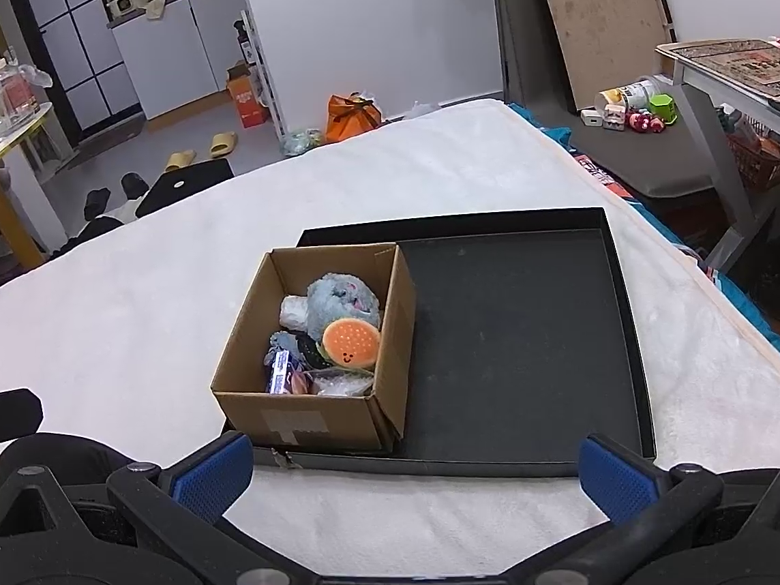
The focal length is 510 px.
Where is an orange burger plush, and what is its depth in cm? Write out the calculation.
Pixel: (350, 343)
Opposite edges: (346, 369), (355, 318)
Apparent span = √((355 − 346)² + (369 − 318)²) = 52 px
True span ≈ 4.8 cm
Depth = focal length × true span ÷ apparent span = 510 × 4.8 ÷ 52 = 47.1 cm
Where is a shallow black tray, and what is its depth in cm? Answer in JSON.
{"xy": [523, 341], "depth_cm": 52.1}
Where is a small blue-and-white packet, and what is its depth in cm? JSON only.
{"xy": [283, 372], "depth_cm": 45.9}
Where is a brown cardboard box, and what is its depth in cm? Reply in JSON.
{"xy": [397, 335], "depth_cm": 47.4}
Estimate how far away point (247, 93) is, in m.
2.129
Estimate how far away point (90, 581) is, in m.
0.049
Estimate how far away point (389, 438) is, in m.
0.435
